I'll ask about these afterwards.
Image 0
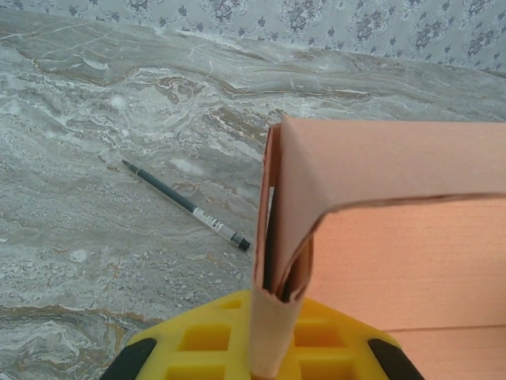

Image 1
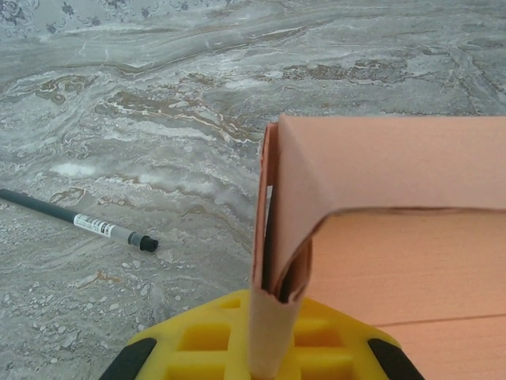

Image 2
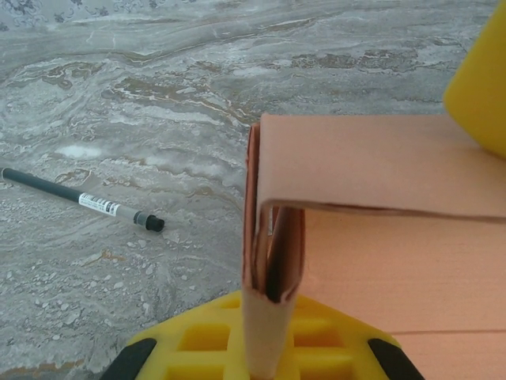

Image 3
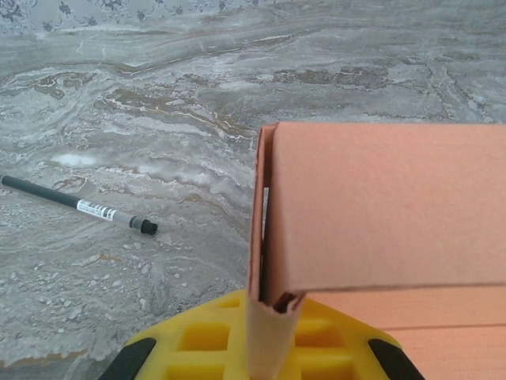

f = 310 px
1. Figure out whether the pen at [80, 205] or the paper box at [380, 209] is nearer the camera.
paper box
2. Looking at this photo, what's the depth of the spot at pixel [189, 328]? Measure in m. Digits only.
0.069
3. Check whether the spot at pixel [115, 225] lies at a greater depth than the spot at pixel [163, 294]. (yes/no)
yes
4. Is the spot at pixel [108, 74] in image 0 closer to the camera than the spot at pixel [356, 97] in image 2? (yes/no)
no
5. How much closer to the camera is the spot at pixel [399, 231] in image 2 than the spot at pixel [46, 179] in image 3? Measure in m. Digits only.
0.122
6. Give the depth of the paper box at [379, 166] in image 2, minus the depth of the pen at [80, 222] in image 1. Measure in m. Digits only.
-0.126
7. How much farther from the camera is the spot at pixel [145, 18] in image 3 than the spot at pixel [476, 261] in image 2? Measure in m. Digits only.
0.318
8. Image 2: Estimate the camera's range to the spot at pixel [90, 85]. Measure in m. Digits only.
0.271
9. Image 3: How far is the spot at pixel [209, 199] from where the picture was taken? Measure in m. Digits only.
0.205
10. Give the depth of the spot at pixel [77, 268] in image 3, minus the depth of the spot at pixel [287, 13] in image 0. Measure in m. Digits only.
-0.291
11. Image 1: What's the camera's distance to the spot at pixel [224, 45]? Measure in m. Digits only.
0.333
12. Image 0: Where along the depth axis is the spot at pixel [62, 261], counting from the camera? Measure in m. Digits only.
0.213
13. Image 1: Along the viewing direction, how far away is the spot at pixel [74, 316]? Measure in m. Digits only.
0.151
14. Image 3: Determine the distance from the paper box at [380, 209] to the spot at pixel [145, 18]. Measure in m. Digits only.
0.470
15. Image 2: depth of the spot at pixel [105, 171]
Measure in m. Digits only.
0.199
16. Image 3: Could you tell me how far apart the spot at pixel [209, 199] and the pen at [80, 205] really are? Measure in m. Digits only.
0.083
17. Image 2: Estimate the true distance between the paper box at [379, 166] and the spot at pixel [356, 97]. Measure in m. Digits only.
0.215
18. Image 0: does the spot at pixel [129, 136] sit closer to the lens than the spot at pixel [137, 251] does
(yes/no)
no
